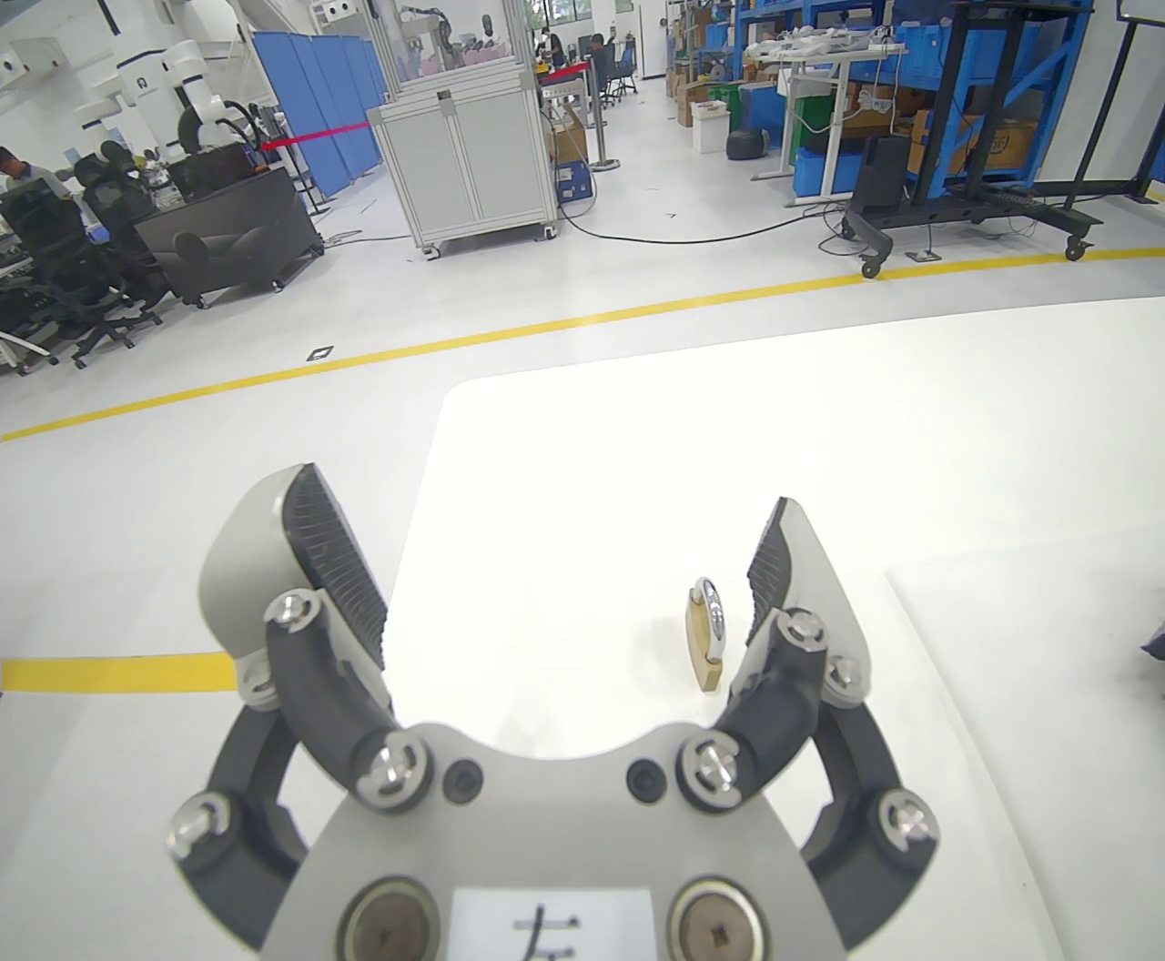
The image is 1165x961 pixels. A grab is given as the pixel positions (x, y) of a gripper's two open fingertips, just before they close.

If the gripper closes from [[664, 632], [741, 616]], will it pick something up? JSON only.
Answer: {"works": true}

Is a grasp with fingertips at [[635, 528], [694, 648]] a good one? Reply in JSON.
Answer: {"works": false, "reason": "finger_hits_object"}

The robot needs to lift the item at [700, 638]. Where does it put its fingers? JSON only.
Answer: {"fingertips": [[674, 639], [737, 632]]}

